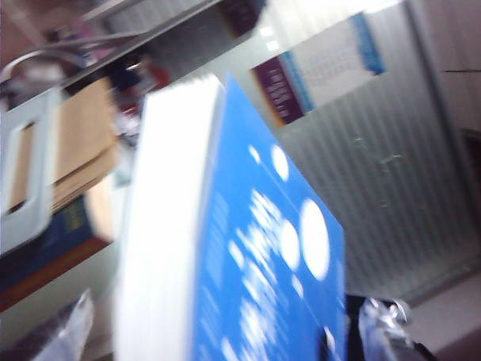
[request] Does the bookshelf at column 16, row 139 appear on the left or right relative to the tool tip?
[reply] left
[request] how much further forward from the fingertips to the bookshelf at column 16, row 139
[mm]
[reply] 293 millimeters
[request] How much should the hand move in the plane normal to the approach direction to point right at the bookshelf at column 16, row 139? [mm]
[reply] left: 258 millimeters, then down: 80 millimeters
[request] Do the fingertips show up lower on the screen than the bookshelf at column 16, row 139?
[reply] yes
